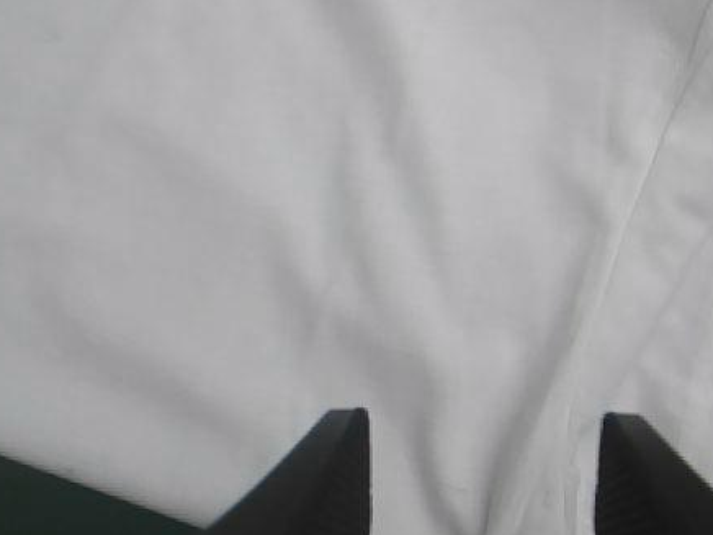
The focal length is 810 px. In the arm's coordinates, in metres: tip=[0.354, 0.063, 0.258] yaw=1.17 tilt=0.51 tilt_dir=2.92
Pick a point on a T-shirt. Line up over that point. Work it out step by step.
T-shirt: at (460, 170)
Where the gripper would land: (520, 413)
Error right in the image ≈ -0.025 m
Error up in the image ≈ 0.092 m
Image right, in the arm's axes = (cos(yaw), sin(yaw)) = (cos(1.17), sin(1.17)) = (0.390, 0.921)
Image up, in the arm's axes = (-sin(yaw), cos(yaw)) = (-0.921, 0.390)
Move = error right * image right + error up * image up = -0.025 * (0.390, 0.921) + 0.092 * (-0.921, 0.390) = (-0.094, 0.013) m
New position = tip + move = (0.354, 0.063) + (-0.094, 0.013) = (0.260, 0.076) m
Length of the move = sqrt((-0.094)^2 + 0.013^2) = 0.095 m
Lined up before moving (within 0.02 m)? 0.095 >= 0.02, so no
